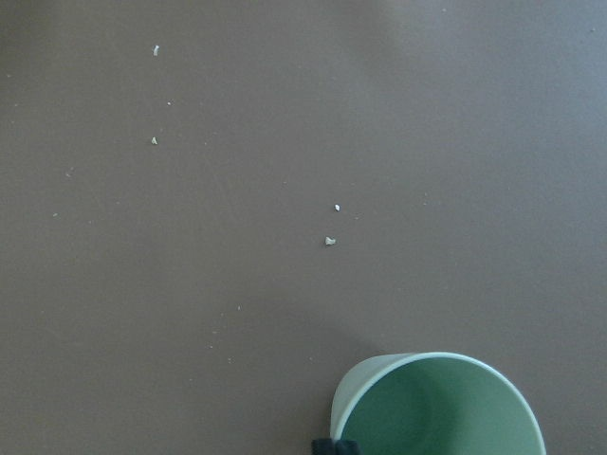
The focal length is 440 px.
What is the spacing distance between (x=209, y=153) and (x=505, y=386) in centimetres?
20.0

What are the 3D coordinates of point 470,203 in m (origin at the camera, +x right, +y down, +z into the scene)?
(0.102, -0.016, 0.269)

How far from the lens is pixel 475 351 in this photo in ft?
0.816

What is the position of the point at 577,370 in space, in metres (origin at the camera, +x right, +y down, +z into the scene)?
(0.156, 0.080, 0.252)

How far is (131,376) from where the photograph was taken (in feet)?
0.750

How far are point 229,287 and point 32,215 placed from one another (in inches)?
4.53

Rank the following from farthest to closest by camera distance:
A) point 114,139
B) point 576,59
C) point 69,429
point 576,59
point 114,139
point 69,429

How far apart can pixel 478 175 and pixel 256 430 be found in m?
0.196

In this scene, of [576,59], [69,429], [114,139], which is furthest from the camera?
[576,59]

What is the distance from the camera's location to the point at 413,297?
252mm

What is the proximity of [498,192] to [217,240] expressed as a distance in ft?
0.566

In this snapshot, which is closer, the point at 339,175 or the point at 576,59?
the point at 339,175

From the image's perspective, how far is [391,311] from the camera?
0.249 m

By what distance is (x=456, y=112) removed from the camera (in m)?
0.282

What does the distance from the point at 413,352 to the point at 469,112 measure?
0.508 ft

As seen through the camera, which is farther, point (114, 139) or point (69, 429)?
point (114, 139)

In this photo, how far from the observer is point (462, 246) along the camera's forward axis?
0.859 feet

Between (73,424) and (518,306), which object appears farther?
(518,306)

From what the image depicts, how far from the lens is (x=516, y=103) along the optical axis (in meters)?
0.287

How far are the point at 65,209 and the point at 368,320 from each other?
0.588 feet

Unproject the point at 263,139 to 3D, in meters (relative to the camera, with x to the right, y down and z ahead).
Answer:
(-0.025, -0.054, 0.265)

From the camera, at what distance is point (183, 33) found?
0.276m

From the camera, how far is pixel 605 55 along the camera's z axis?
30.3 centimetres
